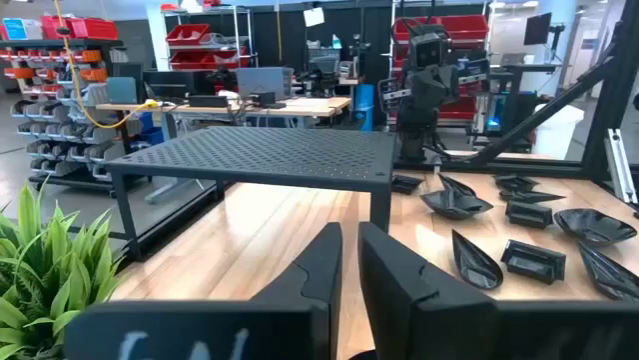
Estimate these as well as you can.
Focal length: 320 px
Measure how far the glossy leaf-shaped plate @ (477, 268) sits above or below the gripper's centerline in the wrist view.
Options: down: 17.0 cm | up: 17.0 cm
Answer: down: 17.0 cm
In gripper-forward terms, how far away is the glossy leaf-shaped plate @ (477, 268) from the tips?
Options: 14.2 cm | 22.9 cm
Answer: 22.9 cm
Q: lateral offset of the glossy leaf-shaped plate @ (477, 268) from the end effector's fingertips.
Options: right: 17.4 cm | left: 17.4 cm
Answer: right: 17.4 cm
